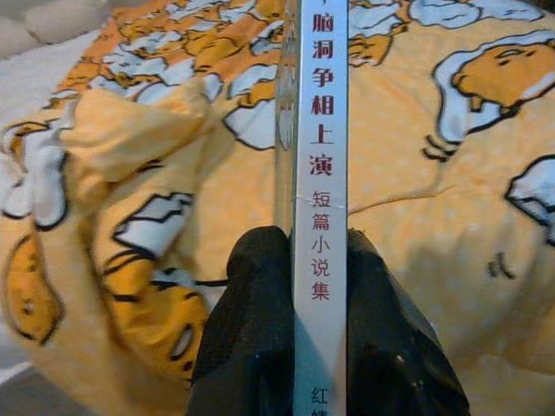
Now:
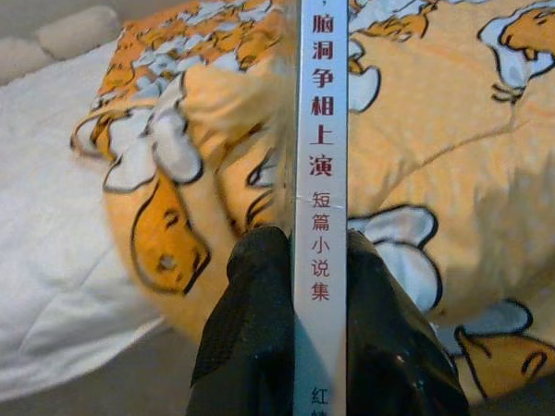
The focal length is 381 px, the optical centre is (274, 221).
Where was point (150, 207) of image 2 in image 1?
[27, 243]
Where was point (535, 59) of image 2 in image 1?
[478, 110]
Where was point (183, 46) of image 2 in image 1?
[154, 45]
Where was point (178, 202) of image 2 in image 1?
[36, 249]
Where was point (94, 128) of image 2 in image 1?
[13, 137]
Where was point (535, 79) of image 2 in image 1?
[474, 134]
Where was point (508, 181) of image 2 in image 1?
[408, 261]
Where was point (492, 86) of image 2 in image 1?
[425, 137]
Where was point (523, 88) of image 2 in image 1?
[458, 143]
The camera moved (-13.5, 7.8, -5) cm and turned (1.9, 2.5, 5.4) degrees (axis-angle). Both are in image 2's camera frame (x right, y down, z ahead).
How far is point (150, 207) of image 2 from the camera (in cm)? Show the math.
Match in image 1: (27, 243)
Lens distortion: small
With the camera's turn undone = (27, 243) rotated by (-1.9, -2.5, -5.4) degrees = (6, 281)
Disparity in x = 6 - 150 = -144 px
Pixels from centre = 6 - 274 = -268 px
Depth = (focal length × move right - pixels from centre × move ahead) / disparity = (381 × (-13.5) - (-268) × (-5)) / (-144) = (-5143.5 - 1340) / (-144) = -6483.5 / (-144) = 45.0 cm
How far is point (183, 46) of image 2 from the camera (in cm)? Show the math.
Match in image 1: (154, 45)
Lens distortion: small
With the camera's turn undone = (154, 45) rotated by (-1.9, -2.5, -5.4) degrees = (122, 70)
Disparity in x = 122 - 183 = -61 px
Pixels from centre = 122 - 274 = -152 px
Depth = (focal length × move right - pixels from centre × move ahead) / disparity = (381 × (-13.5) - (-152) × (-5)) / (-61) = (-5143.5 - 760) / (-61) = -5903.5 / (-61) = 96.8 cm
